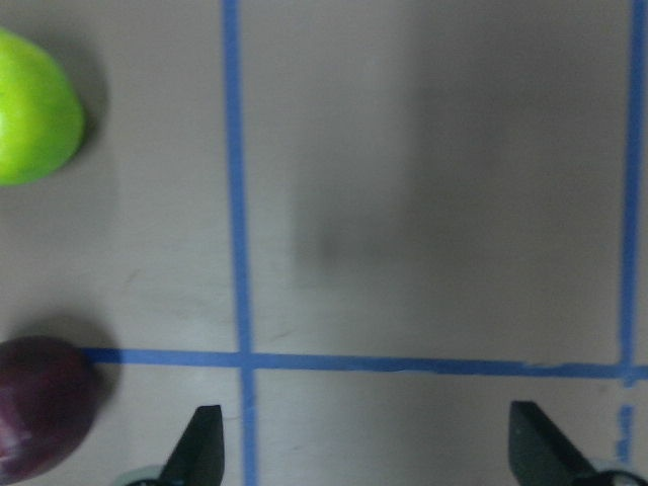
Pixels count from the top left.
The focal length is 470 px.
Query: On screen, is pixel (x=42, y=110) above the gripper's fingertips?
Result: Yes
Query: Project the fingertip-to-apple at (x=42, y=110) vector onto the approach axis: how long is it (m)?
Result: ~0.100m
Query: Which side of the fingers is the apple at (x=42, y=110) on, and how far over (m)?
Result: Left by 0.164m
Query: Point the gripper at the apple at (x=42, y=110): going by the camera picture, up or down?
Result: Up
